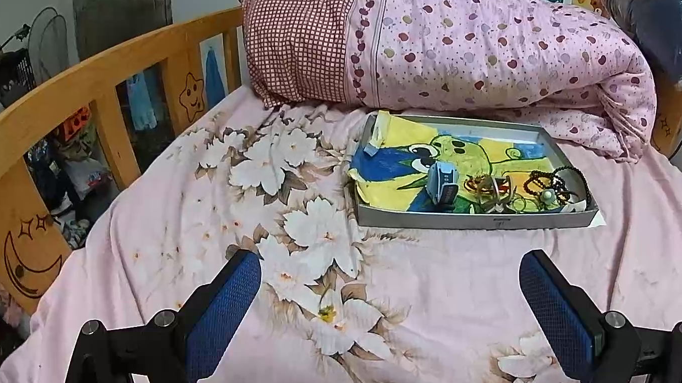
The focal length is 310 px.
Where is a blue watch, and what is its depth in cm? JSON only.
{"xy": [442, 185], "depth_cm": 37.6}
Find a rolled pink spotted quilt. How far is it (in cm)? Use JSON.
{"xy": [460, 43], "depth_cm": 52.3}
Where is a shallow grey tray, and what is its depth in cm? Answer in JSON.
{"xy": [465, 221], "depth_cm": 37.0}
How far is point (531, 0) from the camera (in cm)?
61.0
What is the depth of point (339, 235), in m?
0.36
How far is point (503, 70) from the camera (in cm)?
51.2
